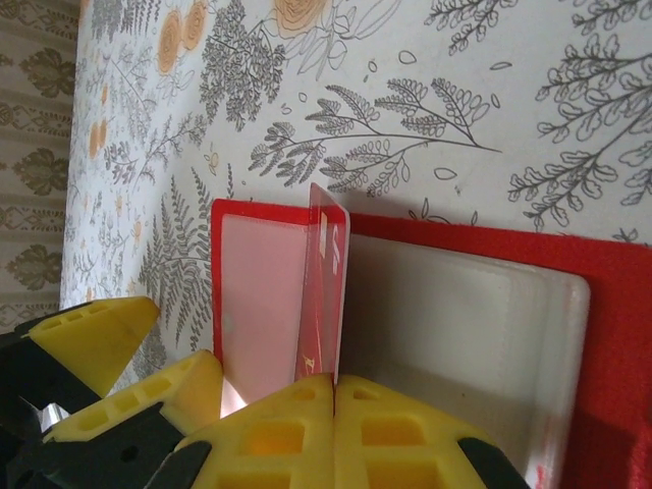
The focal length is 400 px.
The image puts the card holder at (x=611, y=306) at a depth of 2.8 in.
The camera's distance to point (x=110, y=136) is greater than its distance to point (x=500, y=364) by 10.8 in.
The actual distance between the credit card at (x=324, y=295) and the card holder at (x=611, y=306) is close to 2.5 in.
